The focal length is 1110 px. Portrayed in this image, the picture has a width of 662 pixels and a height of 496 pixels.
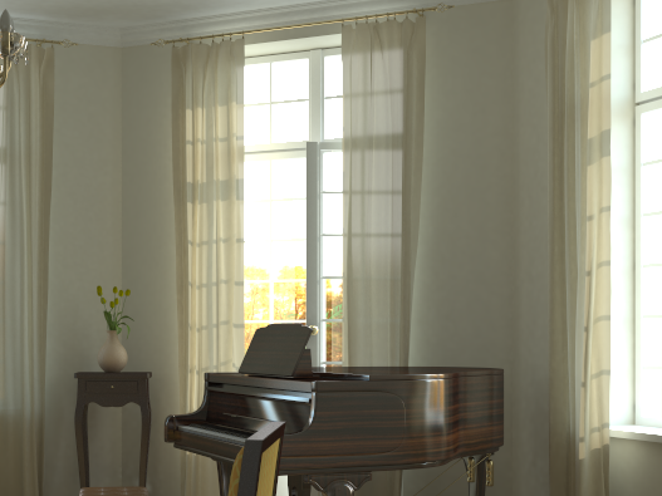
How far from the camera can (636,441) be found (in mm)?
6117

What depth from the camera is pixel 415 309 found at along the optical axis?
7.35 meters

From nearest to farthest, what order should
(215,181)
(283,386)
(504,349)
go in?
(283,386) → (504,349) → (215,181)

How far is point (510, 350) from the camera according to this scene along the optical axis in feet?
23.4

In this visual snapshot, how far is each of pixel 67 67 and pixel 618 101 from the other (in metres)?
3.79

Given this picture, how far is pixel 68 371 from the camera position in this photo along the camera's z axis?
7824 millimetres

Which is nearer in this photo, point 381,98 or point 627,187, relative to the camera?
point 627,187

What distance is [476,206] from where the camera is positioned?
7.28 metres

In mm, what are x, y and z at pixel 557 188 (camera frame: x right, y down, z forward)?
(1262, -324, 6508)

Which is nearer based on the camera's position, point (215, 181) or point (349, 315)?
point (349, 315)

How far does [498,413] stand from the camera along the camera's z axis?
246 inches

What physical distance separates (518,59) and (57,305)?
3.53m

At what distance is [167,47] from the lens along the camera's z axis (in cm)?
807

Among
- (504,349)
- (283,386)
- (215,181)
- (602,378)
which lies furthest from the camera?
(215,181)

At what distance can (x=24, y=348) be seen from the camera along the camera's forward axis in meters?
7.48

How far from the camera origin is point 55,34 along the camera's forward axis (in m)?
7.93

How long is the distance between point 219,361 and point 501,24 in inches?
112

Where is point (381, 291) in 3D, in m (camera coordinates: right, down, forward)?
(0.32, 0.29, 7.27)

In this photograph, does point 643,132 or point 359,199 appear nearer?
point 643,132

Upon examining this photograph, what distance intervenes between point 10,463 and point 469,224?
3.49m

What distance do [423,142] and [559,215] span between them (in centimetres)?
125

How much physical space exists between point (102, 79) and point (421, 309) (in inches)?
113

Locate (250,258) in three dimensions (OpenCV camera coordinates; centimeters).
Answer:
(-58, 7, 809)
